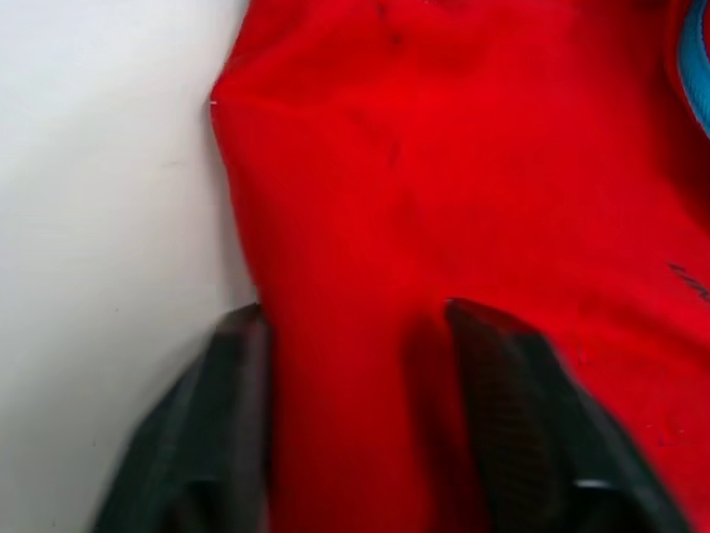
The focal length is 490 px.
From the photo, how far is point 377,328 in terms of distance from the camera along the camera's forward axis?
94 millimetres

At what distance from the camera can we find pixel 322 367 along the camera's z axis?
0.281 ft

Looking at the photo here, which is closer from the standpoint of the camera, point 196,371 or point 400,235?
point 196,371

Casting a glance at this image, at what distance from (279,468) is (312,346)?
0.068 feet

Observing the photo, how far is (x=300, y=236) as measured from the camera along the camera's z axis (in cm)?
9.6

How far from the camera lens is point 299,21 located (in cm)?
12.5

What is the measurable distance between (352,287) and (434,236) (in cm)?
2.8

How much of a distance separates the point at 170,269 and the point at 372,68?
72 millimetres

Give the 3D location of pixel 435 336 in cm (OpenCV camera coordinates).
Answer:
(1.6, 1.4, 10.0)

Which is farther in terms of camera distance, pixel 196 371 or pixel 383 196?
pixel 383 196

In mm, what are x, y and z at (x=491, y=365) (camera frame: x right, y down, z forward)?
(21, 15, 78)

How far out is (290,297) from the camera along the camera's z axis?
0.295 feet

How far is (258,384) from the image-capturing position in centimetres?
7.1

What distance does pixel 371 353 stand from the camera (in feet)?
0.30

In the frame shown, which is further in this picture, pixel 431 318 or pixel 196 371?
pixel 431 318

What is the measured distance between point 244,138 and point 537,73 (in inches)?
3.57

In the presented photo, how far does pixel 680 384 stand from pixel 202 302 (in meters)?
0.10

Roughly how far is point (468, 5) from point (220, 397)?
0.438ft

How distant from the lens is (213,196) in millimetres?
119

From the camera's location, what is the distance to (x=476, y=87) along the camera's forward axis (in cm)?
13.6

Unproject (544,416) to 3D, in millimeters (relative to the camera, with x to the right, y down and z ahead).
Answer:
(25, 20, 65)
